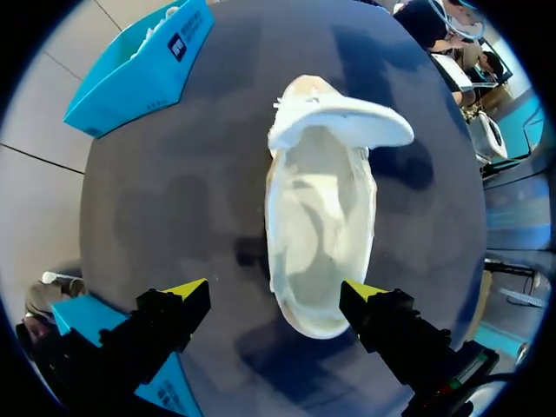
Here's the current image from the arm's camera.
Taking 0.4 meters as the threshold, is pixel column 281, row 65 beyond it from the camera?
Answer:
no
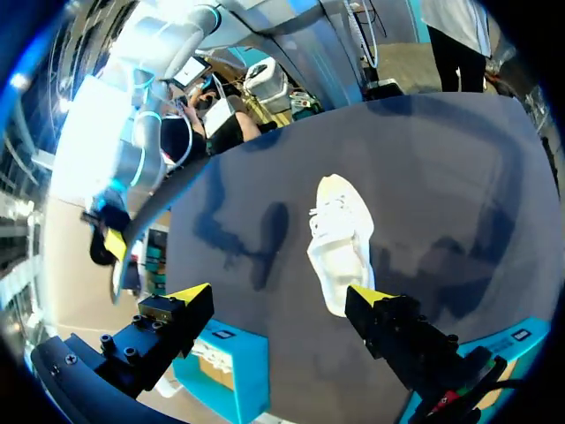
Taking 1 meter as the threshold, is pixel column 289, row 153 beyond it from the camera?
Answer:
no
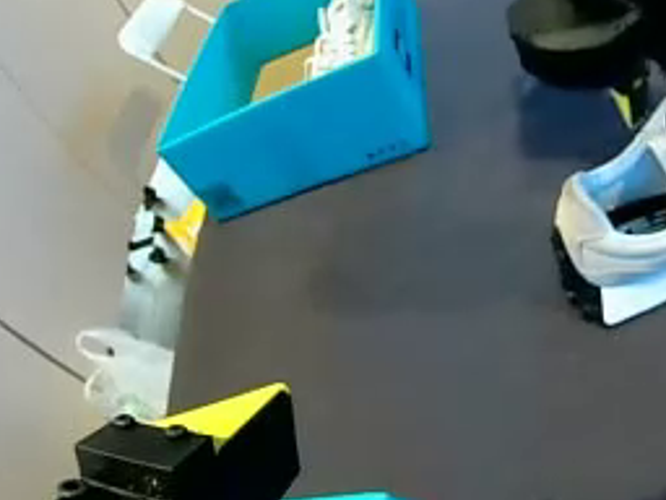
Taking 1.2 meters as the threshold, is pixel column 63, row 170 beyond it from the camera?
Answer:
yes
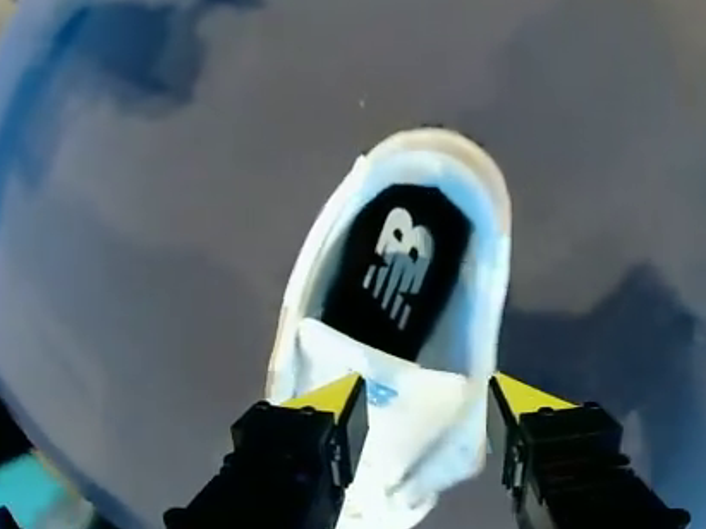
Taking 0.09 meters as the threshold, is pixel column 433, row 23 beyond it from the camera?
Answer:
yes
